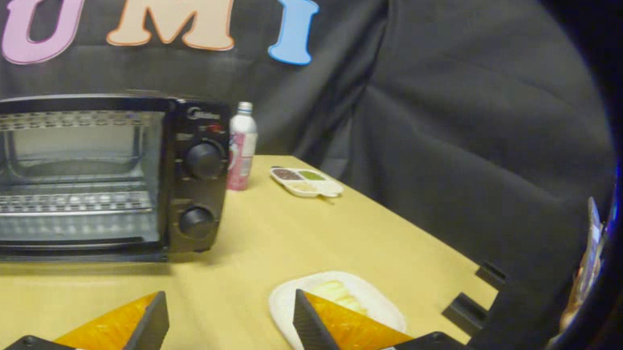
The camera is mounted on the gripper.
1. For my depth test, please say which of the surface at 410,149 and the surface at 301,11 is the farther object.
surface at 410,149
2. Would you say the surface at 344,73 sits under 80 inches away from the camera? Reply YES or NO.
YES.
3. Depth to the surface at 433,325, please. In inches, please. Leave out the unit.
10.2
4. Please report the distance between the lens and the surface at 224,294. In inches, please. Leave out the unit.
9.4
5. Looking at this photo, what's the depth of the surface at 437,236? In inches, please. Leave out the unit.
34.1
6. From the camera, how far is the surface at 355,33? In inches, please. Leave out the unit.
34.9
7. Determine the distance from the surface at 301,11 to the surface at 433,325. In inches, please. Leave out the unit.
38.9
